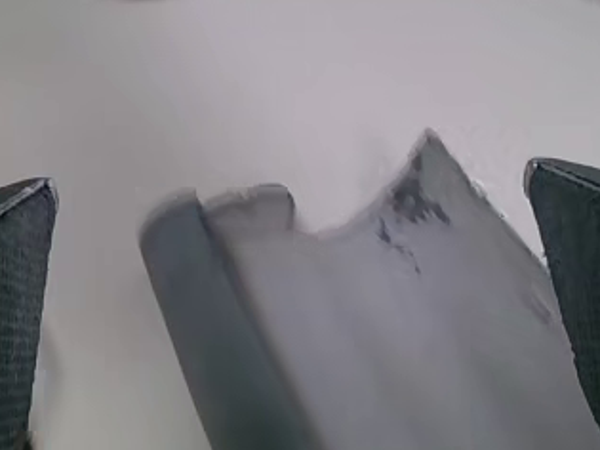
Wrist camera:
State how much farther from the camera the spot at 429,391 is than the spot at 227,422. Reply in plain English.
Close to 3.6 centimeters.

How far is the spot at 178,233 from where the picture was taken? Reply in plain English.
24.6 centimeters from the camera.

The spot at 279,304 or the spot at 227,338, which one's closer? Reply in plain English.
Should be the spot at 227,338.

